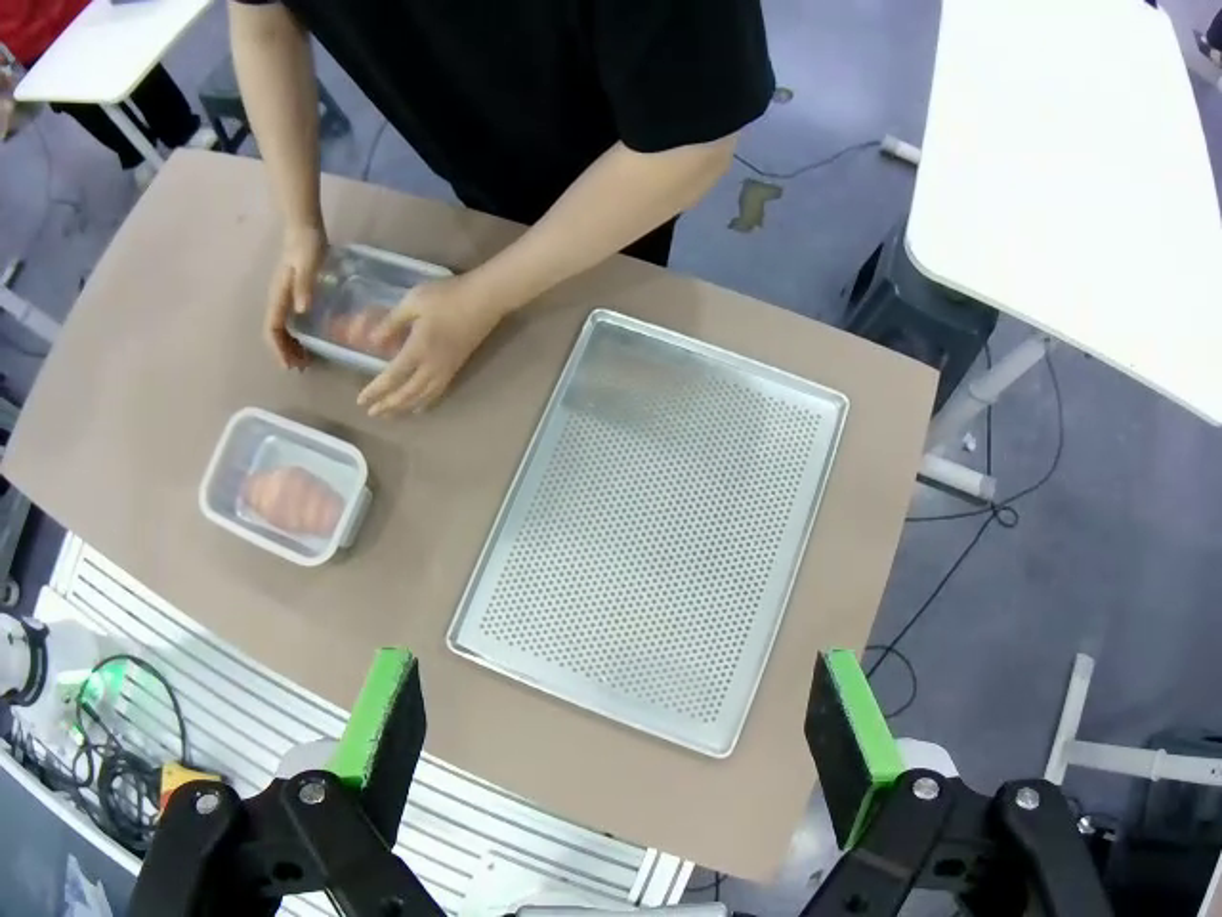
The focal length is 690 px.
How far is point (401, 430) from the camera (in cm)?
74.6
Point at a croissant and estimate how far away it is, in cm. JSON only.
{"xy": [294, 501], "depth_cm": 72.7}
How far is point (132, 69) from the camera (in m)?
0.98
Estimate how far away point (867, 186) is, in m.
1.84
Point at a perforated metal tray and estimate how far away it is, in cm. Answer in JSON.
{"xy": [631, 583], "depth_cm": 69.3}
